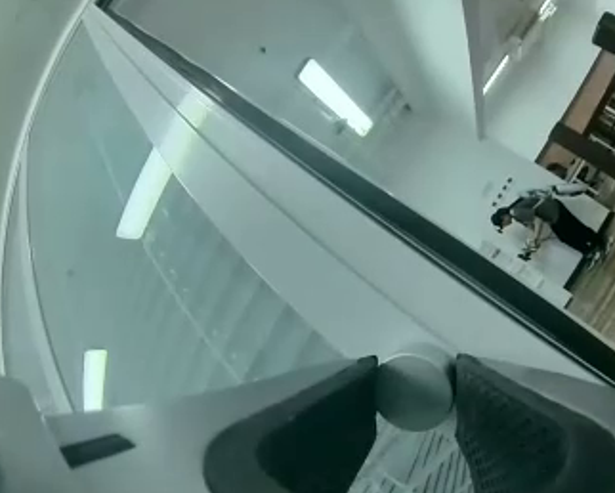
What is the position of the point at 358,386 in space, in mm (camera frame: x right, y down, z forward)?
(15, 51, 99)

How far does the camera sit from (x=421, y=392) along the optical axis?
99 millimetres

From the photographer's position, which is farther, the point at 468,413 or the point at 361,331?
the point at 361,331

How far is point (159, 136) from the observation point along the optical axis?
239 mm

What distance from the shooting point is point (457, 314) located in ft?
0.369

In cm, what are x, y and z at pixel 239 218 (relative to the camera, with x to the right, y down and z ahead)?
(-3.9, -1.5, 17.2)

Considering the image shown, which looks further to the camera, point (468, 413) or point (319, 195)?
point (319, 195)

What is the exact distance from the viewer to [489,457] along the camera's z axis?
7.5 centimetres

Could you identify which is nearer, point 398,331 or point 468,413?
point 468,413

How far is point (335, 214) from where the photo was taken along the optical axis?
5.70 inches

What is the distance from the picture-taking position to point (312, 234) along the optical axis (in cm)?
14.8

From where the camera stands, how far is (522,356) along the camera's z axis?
0.097 m

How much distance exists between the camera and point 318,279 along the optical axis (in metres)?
0.140

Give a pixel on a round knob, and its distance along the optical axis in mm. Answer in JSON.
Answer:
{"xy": [415, 392], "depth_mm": 100}

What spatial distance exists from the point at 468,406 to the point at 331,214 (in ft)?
0.345

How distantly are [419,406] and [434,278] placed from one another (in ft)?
0.175

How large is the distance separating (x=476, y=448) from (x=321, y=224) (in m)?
0.119

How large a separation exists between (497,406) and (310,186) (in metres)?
0.131
